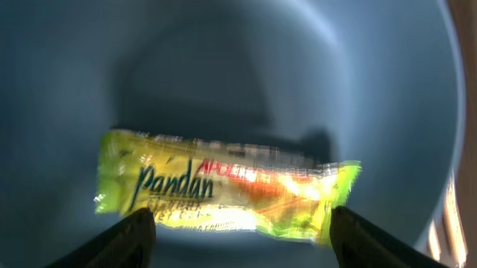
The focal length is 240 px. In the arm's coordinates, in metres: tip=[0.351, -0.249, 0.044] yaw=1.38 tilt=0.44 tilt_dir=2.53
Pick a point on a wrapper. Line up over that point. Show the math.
Wrapper: at (209, 190)
Spot straight below the gripper: (227, 196)
Gap right in the image ≈ -0.009 m
Gap up in the image ≈ 0.003 m
Image right, in the arm's axes = (cos(yaw), sin(yaw)) = (cos(1.38), sin(1.38)) = (0.190, 0.982)
Image up, in the arm's axes = (-sin(yaw), cos(yaw)) = (-0.982, 0.190)
Move = gap right × image right + gap up × image up = -0.009 × (0.190, 0.982) + 0.003 × (-0.982, 0.190) = (-0.005, -0.008) m
Goal = tip + move = (0.351, -0.249) + (-0.005, -0.008) = (0.346, -0.257) m
Distance to move = √((-0.005)² + (-0.008)²) = 0.009 m
Already lined up (within 0.02 m)? 0.009 < 0.02, so yes
